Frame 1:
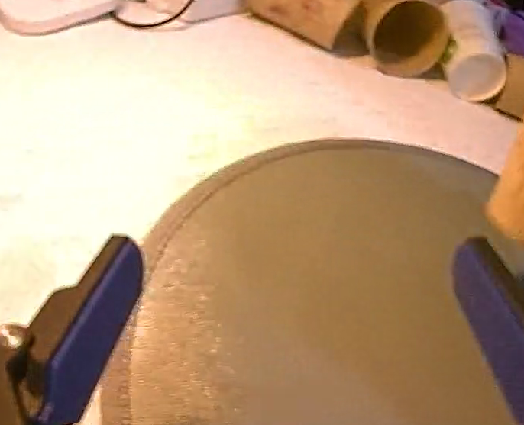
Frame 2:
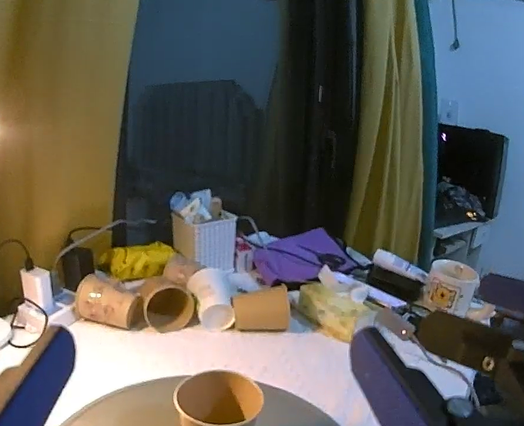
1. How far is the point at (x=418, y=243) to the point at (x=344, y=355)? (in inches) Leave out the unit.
36.0
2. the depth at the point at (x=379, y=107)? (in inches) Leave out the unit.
45.8
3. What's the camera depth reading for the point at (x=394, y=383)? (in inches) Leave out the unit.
3.3
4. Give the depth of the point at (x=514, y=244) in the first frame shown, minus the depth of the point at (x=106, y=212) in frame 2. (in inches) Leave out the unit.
-12.2
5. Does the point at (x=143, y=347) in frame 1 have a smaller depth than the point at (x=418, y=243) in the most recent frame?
Yes
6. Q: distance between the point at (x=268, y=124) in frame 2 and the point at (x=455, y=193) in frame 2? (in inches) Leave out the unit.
41.2
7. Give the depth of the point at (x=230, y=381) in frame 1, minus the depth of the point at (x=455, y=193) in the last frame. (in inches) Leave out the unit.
-58.7
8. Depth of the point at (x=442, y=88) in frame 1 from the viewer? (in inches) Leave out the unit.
14.9
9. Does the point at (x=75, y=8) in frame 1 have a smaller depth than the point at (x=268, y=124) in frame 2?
Yes
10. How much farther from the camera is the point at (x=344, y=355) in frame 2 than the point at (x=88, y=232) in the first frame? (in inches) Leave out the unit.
11.2
